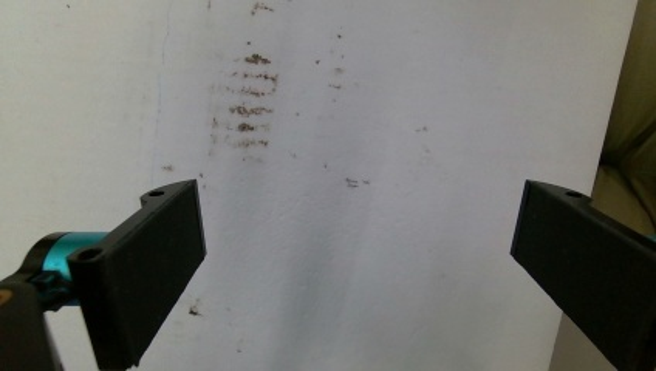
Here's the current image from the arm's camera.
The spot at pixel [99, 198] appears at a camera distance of 23.2cm.
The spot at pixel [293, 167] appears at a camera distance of 22.9cm.
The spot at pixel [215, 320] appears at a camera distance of 23.9cm.
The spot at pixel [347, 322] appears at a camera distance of 23.8cm.
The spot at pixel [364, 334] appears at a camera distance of 23.9cm.
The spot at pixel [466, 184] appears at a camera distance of 22.9cm.
